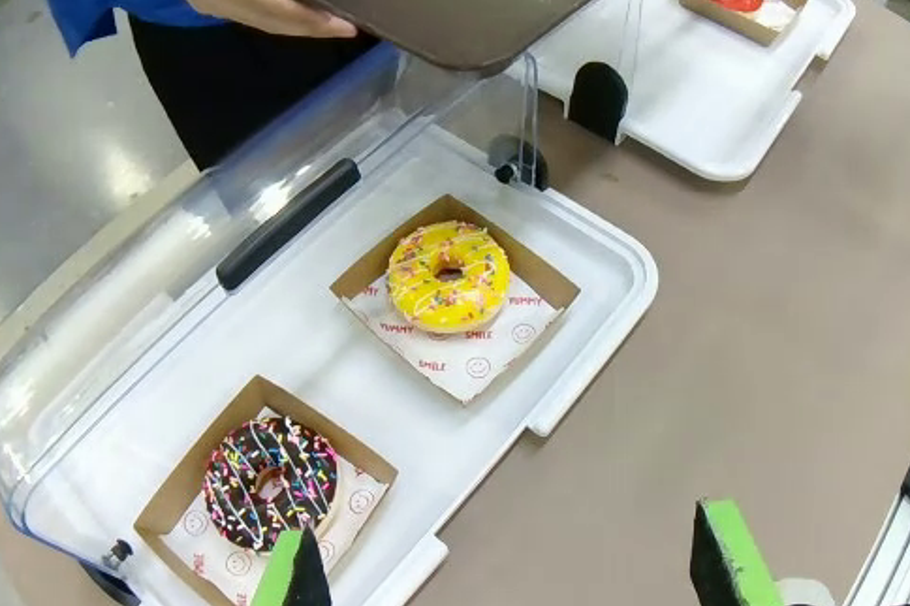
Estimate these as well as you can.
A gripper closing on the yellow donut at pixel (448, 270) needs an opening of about 4 inches.
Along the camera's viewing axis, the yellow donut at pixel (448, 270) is 20 inches out.
